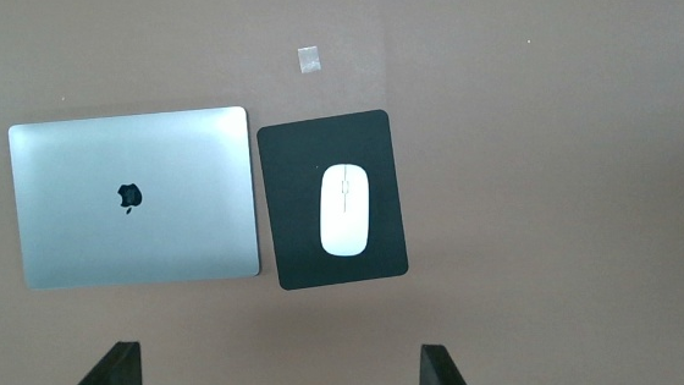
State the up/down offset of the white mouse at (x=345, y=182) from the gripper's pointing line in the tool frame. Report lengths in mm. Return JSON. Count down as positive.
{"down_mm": -18}
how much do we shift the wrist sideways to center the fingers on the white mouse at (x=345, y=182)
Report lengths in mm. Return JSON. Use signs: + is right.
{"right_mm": 50}
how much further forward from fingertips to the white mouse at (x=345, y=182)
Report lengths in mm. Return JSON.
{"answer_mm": 416}
